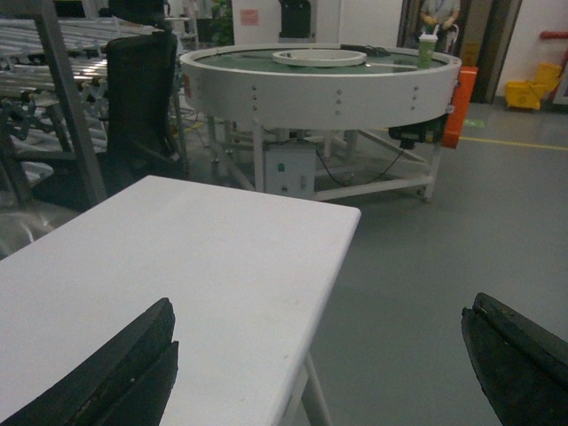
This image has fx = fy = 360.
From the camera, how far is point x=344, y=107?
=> Roughly 1614 mm from the viewpoint.
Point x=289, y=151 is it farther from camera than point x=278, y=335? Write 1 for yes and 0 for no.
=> 1
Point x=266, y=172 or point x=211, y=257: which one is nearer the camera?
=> That's point x=211, y=257.
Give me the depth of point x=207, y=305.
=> 466 mm, roughly.
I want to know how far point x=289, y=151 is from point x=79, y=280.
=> approx 1378 mm
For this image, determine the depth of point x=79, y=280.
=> I'd say 510 mm.
